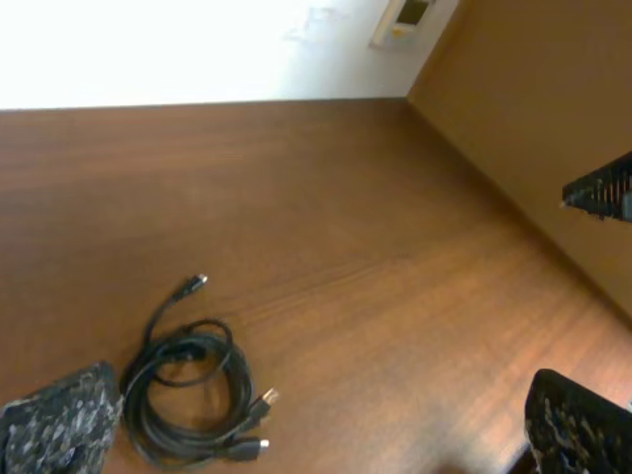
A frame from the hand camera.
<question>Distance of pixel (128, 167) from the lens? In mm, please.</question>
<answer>Close to 600mm.</answer>
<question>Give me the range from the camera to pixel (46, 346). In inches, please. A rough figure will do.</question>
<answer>Looks like 16in.</answer>
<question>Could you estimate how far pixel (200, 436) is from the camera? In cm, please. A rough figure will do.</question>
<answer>Maybe 41cm.</answer>
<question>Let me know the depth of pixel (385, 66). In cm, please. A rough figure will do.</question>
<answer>About 100cm from the camera.</answer>
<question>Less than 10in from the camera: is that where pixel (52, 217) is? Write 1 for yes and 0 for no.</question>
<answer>0</answer>
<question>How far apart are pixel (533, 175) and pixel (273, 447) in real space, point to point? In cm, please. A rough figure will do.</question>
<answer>Estimated: 82cm.</answer>
